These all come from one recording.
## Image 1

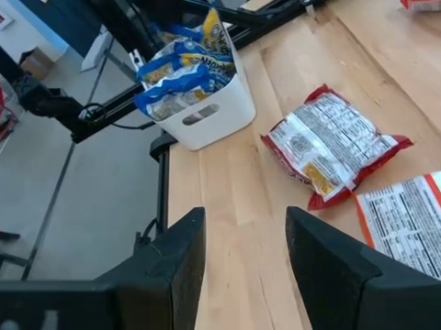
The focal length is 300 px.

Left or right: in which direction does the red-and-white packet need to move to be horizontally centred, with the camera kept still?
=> left
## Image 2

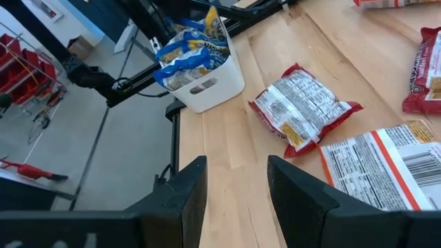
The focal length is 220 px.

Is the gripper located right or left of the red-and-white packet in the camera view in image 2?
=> left
